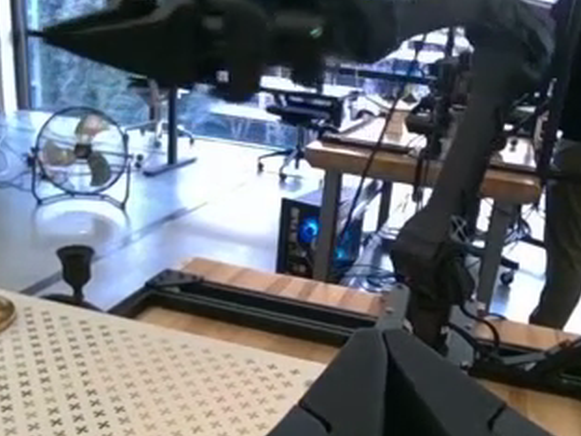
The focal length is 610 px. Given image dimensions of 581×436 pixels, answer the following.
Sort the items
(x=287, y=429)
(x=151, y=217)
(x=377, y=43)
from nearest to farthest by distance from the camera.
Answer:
(x=287, y=429)
(x=377, y=43)
(x=151, y=217)

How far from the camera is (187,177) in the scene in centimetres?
505.6

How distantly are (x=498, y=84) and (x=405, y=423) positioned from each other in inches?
25.79

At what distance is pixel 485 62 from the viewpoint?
0.68m

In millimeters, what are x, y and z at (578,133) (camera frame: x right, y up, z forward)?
(976, 287, 1997)

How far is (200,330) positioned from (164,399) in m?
0.40

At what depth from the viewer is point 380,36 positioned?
0.54 m

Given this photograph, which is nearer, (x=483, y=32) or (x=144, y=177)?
(x=483, y=32)

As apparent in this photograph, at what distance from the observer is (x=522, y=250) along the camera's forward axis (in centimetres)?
359.8

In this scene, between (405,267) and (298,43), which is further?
(405,267)

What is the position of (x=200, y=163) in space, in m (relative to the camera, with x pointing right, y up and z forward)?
(-0.766, 0.465, 5.301)

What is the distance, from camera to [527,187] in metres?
2.04

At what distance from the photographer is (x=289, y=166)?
5178mm

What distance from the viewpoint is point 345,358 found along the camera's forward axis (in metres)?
0.09

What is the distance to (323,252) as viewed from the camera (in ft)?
7.19

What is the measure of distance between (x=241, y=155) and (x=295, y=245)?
278.9 cm

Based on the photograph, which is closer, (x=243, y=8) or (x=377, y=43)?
(x=243, y=8)

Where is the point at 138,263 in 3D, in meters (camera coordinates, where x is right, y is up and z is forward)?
(-0.817, -0.252, 3.324)

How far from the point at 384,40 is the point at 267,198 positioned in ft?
13.84

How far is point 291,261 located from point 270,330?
2.05m

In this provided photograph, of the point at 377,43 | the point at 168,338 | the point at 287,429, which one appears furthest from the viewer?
the point at 377,43

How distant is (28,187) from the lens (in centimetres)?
449.5

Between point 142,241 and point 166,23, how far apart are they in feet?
11.01
